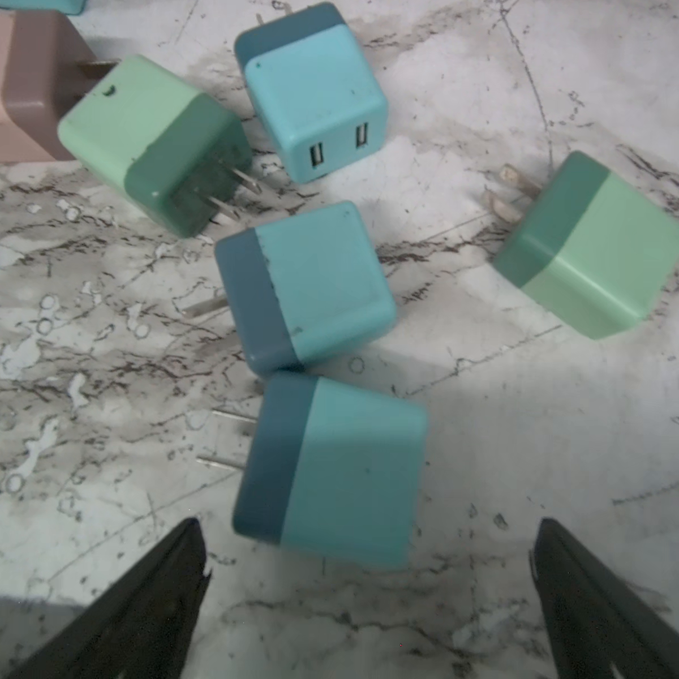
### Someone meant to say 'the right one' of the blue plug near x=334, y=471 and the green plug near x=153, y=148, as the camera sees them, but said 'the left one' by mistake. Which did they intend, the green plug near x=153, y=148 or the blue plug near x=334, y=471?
The blue plug.

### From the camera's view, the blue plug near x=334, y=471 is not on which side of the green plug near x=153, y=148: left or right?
Left.

